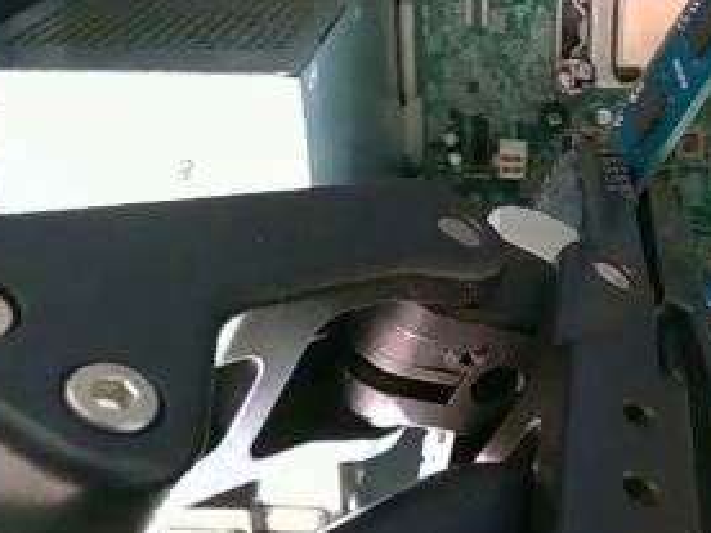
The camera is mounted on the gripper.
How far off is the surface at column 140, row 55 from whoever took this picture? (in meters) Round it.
I'd say 0.25 meters.
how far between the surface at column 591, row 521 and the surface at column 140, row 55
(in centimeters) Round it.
Somewhere around 20 centimeters.
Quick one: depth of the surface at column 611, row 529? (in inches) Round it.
3 inches.
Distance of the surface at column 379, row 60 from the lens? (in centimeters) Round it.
It's 36 centimeters away.
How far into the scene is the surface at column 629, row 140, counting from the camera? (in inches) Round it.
Depth: 7 inches.
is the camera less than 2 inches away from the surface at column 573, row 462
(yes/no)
no
